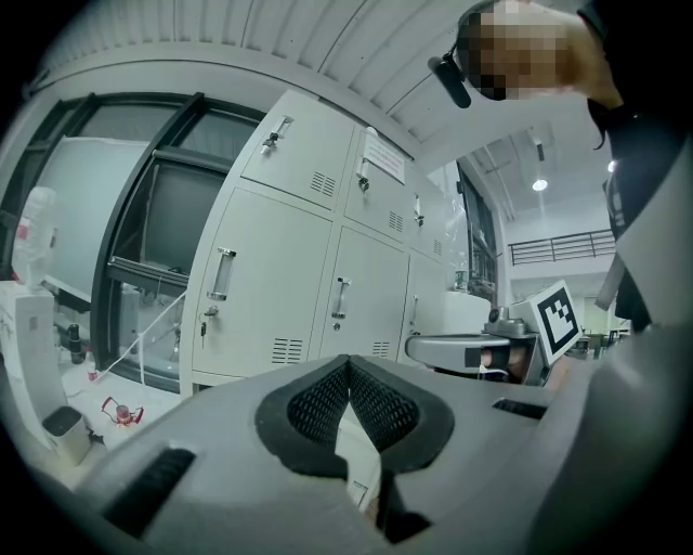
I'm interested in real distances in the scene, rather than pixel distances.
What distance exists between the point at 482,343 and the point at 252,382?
182mm

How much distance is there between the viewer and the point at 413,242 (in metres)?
0.621

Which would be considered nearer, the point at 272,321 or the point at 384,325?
the point at 272,321

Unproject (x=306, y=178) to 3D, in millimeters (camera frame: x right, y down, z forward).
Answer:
(-109, -269, 411)

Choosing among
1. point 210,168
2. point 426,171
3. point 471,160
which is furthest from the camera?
point 471,160

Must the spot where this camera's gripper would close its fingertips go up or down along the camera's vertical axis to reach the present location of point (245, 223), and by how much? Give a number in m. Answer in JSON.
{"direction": "up", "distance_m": 0.168}

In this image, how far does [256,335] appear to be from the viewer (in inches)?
12.68

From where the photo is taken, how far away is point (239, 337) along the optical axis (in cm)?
30.4

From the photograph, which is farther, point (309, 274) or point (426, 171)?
point (426, 171)

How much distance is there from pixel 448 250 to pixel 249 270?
89.5 cm

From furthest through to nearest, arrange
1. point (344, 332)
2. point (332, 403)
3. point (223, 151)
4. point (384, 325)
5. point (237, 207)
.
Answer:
point (223, 151) > point (384, 325) > point (344, 332) > point (237, 207) > point (332, 403)

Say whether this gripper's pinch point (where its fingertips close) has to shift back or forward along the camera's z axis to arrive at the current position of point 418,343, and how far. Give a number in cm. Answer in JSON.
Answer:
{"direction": "forward", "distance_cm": 4.3}

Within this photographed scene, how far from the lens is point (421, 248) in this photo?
649 mm

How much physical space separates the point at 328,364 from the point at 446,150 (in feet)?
6.753

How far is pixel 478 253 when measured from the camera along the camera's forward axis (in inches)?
123.45

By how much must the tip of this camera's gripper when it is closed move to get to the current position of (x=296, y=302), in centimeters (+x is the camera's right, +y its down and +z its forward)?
(-12.7, 1.4, 26.5)

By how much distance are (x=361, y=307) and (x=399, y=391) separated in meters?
0.406

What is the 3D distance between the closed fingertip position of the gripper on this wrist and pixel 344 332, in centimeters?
34.1

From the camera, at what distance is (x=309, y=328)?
1.266 ft

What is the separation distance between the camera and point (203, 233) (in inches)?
10.99

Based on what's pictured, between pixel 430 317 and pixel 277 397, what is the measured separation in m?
0.718

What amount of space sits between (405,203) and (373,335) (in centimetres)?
52.8

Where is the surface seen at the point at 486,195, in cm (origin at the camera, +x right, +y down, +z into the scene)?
(419.3, -236.2, 370.5)

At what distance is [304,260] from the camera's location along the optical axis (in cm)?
39.5

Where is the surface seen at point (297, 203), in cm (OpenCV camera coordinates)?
(-12.7, -18.5, 39.4)

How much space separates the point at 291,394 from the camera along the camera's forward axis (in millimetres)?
62
